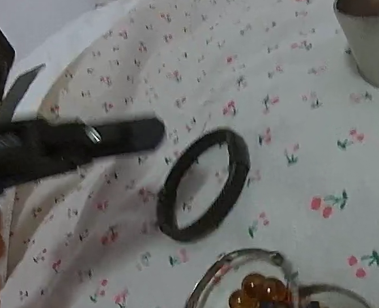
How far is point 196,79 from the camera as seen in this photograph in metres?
0.344

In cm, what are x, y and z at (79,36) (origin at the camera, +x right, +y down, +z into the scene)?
(-19.3, -20.1, 54.6)

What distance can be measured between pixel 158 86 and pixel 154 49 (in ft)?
0.391

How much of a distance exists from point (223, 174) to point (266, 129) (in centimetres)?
3.8

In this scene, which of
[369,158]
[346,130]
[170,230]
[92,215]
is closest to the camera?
[369,158]

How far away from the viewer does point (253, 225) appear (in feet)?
0.551

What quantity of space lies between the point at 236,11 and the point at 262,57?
6.11 inches

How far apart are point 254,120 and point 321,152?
0.067 metres

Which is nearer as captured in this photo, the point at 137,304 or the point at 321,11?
the point at 137,304

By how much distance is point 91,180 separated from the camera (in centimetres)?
37.3

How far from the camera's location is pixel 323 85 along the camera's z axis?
0.209 meters

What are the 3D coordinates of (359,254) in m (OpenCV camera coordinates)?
(0.064, 0.038, 0.117)

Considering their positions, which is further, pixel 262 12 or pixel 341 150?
pixel 262 12

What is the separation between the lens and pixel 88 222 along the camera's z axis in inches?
12.02

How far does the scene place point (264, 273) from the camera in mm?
140

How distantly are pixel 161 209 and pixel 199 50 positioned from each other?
21.0 centimetres

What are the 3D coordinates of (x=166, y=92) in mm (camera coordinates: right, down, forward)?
(-27, -66, 374)

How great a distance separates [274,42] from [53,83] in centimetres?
28.7

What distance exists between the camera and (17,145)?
0.462ft

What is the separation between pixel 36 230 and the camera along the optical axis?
1.191ft

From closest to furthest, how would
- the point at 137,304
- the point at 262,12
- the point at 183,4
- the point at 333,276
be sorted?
the point at 333,276
the point at 137,304
the point at 262,12
the point at 183,4

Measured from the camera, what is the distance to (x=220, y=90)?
29.1cm

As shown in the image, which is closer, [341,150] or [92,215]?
[341,150]
